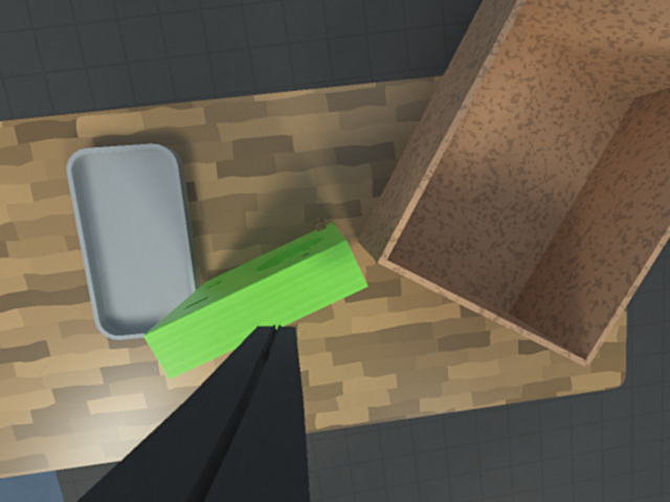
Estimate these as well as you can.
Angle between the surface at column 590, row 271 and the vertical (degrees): 0
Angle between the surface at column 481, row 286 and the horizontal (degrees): 0
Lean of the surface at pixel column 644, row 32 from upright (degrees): 0
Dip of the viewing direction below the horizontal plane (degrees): 80
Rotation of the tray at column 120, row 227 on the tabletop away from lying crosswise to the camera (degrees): 86
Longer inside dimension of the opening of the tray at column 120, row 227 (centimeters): 12.7
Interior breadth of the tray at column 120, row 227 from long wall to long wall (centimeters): 6.6
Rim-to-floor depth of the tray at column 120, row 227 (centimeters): 0.9
